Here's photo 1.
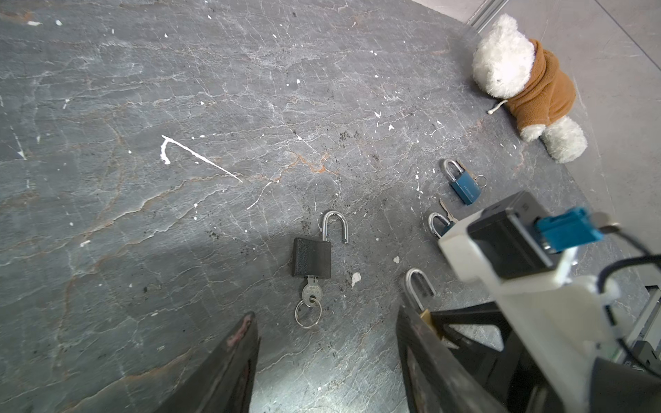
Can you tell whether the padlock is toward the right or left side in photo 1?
right

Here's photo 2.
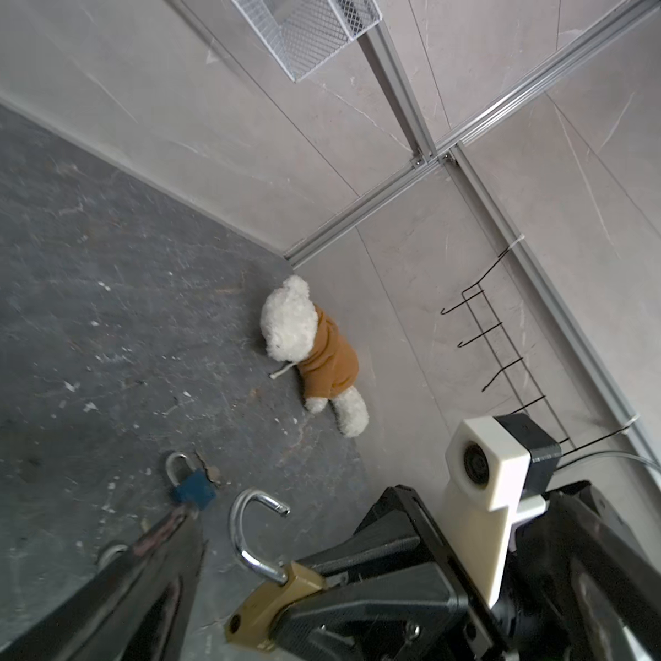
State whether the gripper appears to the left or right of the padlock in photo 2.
right

